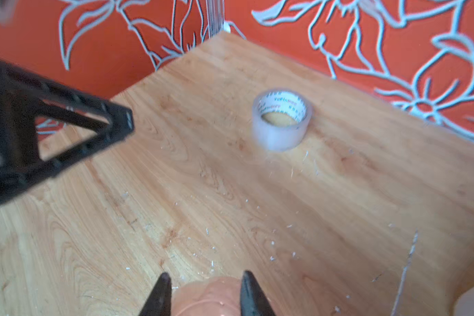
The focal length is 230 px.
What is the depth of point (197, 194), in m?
0.35
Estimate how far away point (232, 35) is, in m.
0.61
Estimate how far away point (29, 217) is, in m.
0.36
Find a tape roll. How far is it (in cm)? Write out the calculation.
Position in the image: (279, 100)
Edge pixels: (282, 88), (282, 150)
Size in pixels = 150 - 88 = 62 px
Real size: about 10.4 cm
Depth = focal length * real size / size in pixels = 230 * 10.4 / 62 = 38.6 cm
